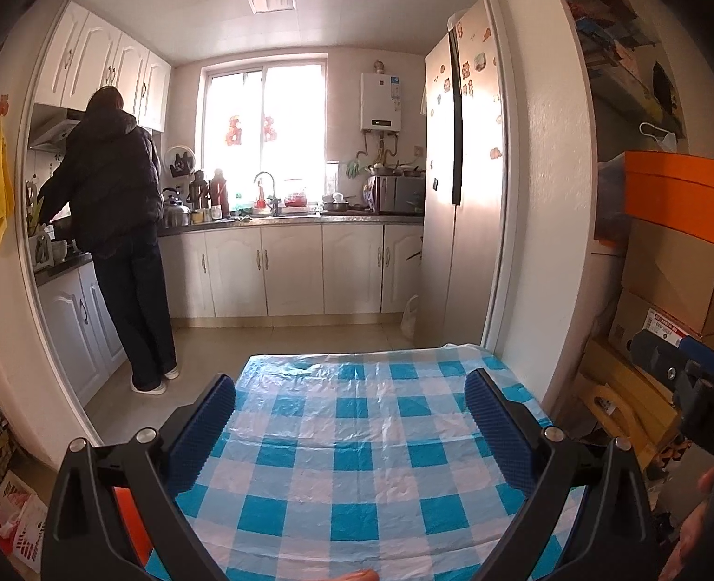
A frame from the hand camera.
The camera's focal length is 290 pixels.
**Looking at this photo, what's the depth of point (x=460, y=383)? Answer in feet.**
roughly 1.8 ft

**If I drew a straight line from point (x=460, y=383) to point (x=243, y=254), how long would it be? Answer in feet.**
roughly 5.5 ft

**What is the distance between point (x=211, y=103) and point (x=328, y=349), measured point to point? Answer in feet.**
roughly 7.8 ft

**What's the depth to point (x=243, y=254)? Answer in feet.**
roughly 5.9 ft

